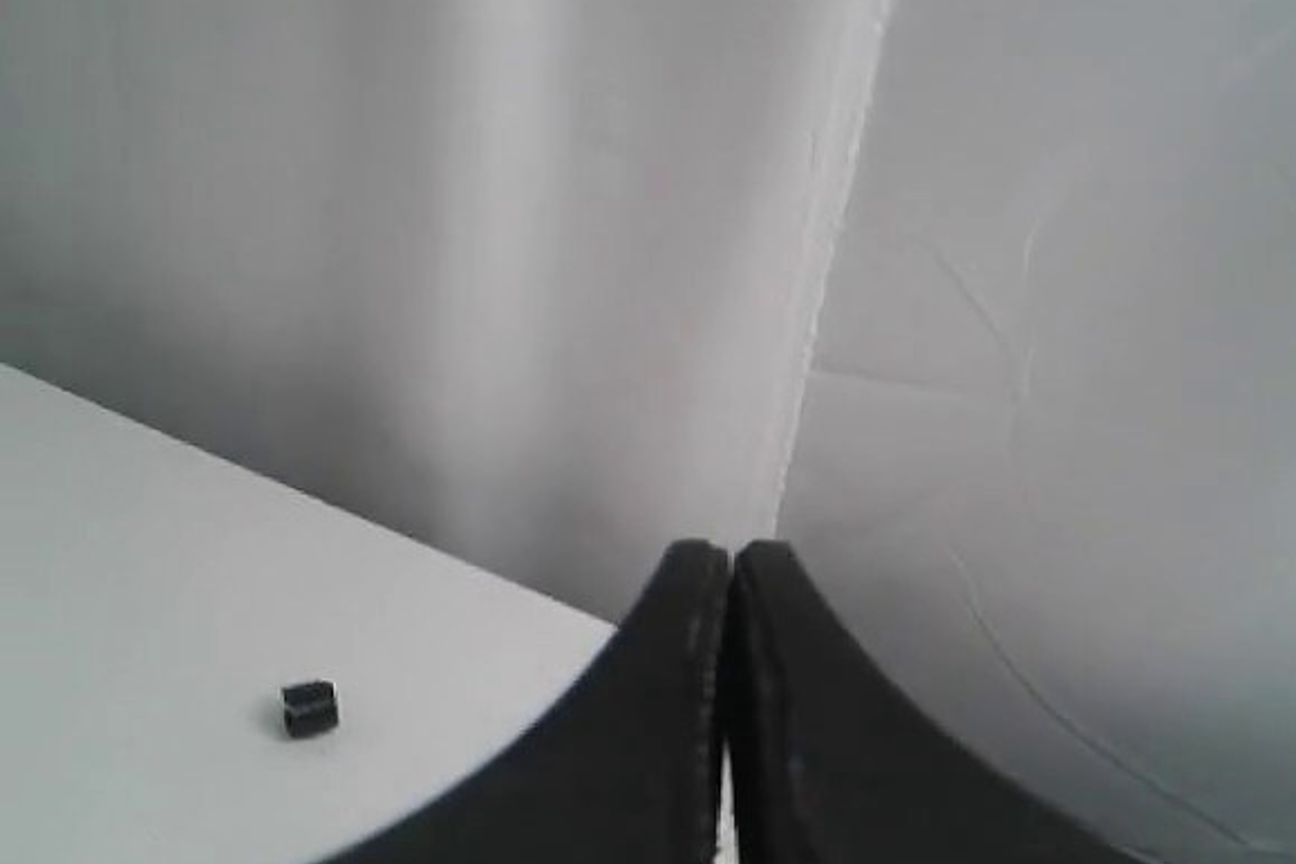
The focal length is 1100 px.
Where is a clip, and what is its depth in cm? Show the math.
Position in the image: (307, 708)
Edge pixels: (284, 714), (338, 703)
Size in pixels = √((338 − 284)² + (714 − 703)²) = 55 px
True size ≈ 2.5 cm
Depth = focal length × true size / size in pixels = 1100 × 2.5 / 55 = 50.0 cm
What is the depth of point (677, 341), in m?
0.657
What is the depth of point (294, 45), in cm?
74.1
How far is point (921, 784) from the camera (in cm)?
7.0
